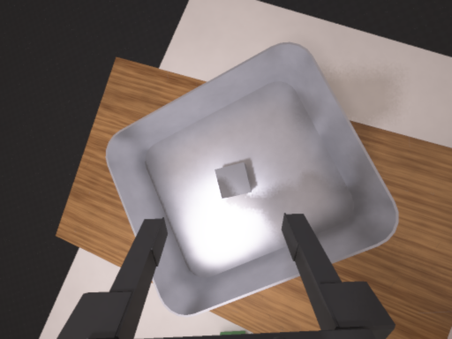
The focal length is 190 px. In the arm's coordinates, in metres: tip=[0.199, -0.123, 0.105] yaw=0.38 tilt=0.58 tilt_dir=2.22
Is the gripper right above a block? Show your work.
Block: pixel (233, 180)
Going straight down, the gripper lands at: (242, 199)
Offset right in the image: about -0.007 m
Offset up in the image: about 0.029 m
Image right, in the arm's axes = (cos(yaw), sin(yaw)) = (cos(0.38), sin(0.38)) = (0.929, 0.371)
Image up, in the arm's axes = (-sin(yaw), cos(yaw)) = (-0.371, 0.929)
Move = offset right * image right + offset up * image up = -0.007 * (0.929, 0.371) + 0.029 * (-0.371, 0.929) = (-0.017, 0.024) m
Goal = tip + move = (0.199, -0.123) + (-0.017, 0.024) = (0.182, -0.099) m
Distance to move = sqrt((-0.017)^2 + 0.024^2) = 0.029 m
Lined up (within 0.02 m)? 0.029 >= 0.02, so no
